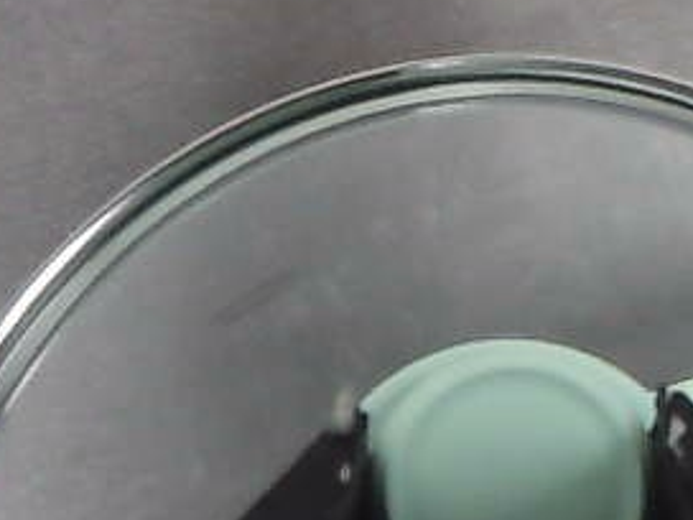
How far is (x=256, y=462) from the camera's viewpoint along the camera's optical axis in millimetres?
396

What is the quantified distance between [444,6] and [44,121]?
0.16m

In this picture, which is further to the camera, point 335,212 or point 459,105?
point 335,212

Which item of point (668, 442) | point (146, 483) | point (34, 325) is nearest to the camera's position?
point (668, 442)

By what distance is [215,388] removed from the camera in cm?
42.2

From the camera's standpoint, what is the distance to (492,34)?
0.46m

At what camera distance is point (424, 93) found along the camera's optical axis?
17.6cm

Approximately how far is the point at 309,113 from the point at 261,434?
24.5cm

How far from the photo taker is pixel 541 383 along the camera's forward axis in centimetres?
11.4

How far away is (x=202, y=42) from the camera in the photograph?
0.46 m

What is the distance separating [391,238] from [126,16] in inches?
5.70

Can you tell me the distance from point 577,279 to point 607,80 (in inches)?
10.07

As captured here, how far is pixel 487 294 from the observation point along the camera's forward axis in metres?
0.42

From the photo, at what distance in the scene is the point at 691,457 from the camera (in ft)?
0.34

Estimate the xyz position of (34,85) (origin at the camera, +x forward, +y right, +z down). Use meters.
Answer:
(0.459, -0.117, -0.067)

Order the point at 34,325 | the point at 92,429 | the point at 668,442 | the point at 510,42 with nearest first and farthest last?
the point at 668,442 → the point at 34,325 → the point at 92,429 → the point at 510,42

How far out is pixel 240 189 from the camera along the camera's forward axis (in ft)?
0.58

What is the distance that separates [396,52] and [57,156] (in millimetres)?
132

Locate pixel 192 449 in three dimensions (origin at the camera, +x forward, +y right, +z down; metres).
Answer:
(0.405, -0.050, 0.063)

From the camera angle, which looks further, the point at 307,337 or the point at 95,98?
the point at 95,98

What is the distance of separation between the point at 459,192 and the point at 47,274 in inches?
10.40

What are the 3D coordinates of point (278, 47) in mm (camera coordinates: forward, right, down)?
(460, -27, -84)

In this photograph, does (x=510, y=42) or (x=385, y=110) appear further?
(x=510, y=42)
